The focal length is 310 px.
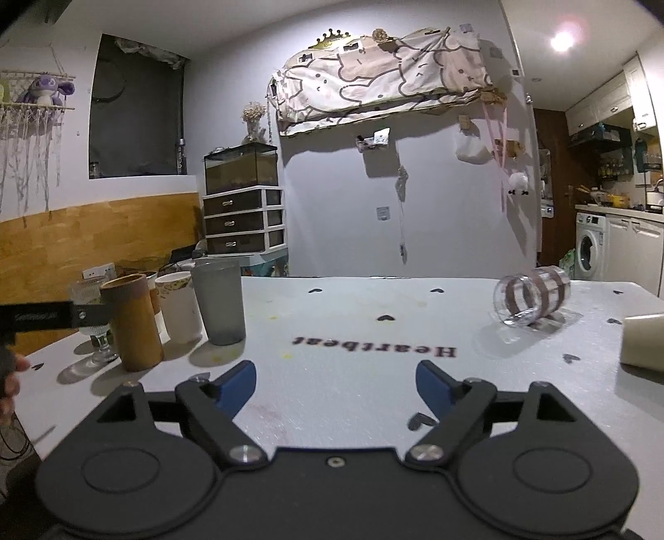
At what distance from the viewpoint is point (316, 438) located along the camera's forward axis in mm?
230

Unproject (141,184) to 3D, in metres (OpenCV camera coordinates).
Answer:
(-0.933, -0.492, 1.180)

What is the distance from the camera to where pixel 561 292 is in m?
0.377

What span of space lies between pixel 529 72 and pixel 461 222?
5.871 feet

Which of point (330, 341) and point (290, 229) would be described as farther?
point (290, 229)

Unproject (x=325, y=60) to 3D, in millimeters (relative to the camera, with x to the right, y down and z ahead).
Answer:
(-64, -1025, 1113)

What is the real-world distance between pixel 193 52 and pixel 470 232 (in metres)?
1.793

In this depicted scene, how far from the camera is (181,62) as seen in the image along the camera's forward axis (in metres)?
1.286

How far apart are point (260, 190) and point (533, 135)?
3.763 feet

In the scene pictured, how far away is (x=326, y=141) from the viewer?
48.81 inches

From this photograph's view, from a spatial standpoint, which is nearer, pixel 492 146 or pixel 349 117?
pixel 492 146

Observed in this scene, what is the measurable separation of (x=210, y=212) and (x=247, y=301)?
0.846 metres

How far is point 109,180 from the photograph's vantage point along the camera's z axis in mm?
1005

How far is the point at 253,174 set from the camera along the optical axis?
1197mm

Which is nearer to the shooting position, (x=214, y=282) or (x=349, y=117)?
(x=214, y=282)

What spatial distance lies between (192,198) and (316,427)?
159.5cm

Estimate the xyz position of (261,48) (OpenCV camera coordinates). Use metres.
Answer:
(-0.401, -1.232, 1.198)

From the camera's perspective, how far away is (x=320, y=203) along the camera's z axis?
4.375 feet

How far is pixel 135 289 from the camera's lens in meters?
0.327

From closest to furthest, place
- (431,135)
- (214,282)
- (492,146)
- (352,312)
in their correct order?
1. (214,282)
2. (352,312)
3. (492,146)
4. (431,135)

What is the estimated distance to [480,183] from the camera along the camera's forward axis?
1079mm

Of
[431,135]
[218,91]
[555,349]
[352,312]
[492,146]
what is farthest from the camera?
[218,91]

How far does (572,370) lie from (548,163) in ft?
10.745
